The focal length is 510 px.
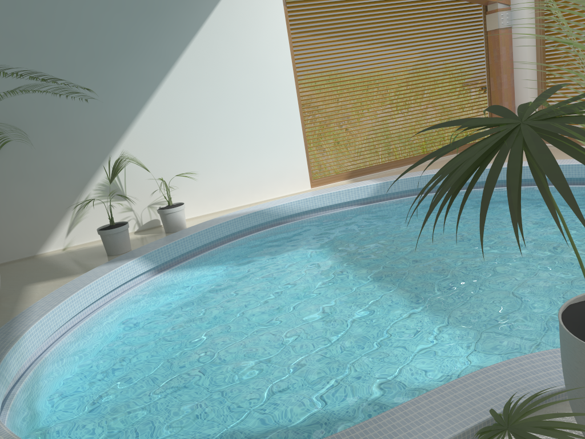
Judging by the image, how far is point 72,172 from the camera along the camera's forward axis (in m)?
7.33

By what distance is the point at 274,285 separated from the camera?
18.1ft

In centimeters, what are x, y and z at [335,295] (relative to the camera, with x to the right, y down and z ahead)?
(43, 75, 500)

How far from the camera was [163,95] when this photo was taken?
760 centimetres

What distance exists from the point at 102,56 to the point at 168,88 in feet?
3.25

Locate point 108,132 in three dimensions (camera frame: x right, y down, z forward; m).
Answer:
(-2.69, -1.27, 7.41)

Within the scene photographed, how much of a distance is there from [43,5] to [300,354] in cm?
593

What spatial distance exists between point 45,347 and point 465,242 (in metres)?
4.59

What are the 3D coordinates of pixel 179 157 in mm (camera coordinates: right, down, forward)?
(-1757, -961, 7851)

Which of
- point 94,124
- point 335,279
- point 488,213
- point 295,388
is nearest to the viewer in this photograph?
point 295,388

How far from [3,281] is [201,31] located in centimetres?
446

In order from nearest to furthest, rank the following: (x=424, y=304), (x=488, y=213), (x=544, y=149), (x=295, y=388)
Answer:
(x=544, y=149) → (x=295, y=388) → (x=424, y=304) → (x=488, y=213)

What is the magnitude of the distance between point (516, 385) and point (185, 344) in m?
2.80

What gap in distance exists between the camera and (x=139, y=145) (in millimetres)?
7607

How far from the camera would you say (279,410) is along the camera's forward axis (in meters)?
3.36

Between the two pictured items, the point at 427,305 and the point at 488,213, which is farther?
the point at 488,213

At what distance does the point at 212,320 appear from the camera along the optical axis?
16.1 ft

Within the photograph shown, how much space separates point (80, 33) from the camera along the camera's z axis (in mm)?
7046

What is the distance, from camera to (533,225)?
6.05m

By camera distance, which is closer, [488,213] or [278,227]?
[488,213]

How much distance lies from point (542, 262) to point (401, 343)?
79.1 inches

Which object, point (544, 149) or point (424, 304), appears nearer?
point (544, 149)

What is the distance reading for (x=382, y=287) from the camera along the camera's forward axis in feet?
16.5
